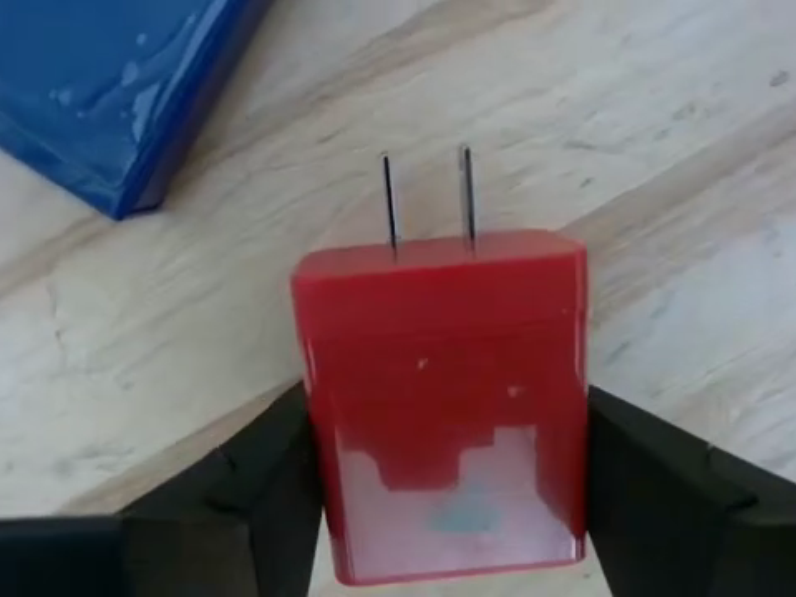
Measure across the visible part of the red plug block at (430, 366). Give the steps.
Actual span ≈ 4.3 cm
Edge pixels: (306, 379), (584, 350)
Span in pixels = sqrt((584 - 306)^2 + (379 - 350)^2) = 280 px
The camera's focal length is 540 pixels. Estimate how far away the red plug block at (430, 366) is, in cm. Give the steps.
Depth = focal length * actual span / span in pixels = 540 * 4.3 / 280 = 8.3 cm
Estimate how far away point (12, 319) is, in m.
0.10
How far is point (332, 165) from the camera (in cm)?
10.0
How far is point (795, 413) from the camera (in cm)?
11.8
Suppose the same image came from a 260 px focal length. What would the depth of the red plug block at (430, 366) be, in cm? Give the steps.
Depth = focal length * actual span / span in pixels = 260 * 4.3 / 280 = 4.0 cm
